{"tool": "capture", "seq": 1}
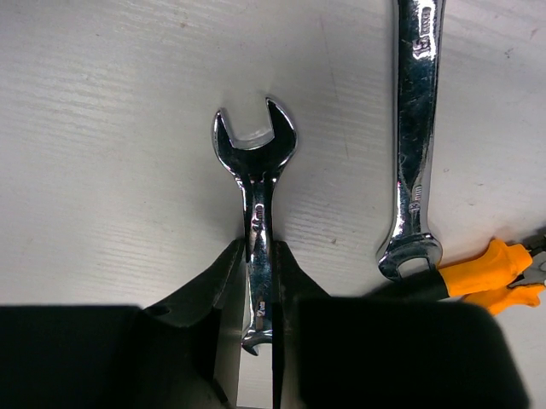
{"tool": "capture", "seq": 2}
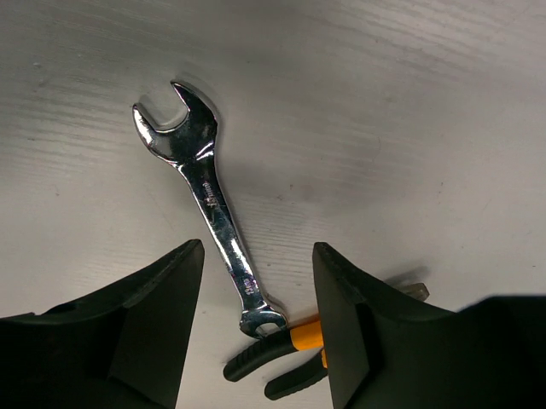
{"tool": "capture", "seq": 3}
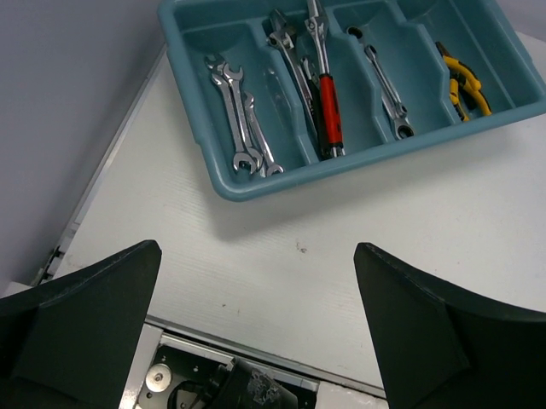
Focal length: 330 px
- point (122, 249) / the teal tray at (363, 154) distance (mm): 324
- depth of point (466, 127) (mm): 436
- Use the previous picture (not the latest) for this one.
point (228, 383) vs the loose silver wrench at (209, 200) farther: point (228, 383)
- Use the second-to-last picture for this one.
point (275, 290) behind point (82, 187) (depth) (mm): 44
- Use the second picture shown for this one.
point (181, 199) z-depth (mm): 152
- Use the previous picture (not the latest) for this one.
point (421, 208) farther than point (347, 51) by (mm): 42
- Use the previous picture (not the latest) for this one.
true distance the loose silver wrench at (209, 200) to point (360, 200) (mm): 70
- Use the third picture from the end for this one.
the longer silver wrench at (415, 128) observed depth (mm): 115
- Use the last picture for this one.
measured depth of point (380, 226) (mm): 480
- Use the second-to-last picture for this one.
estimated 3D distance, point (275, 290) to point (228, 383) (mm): 103
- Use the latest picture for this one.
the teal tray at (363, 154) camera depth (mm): 404
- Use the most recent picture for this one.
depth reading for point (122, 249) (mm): 423
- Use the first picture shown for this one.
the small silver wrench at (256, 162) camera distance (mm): 121
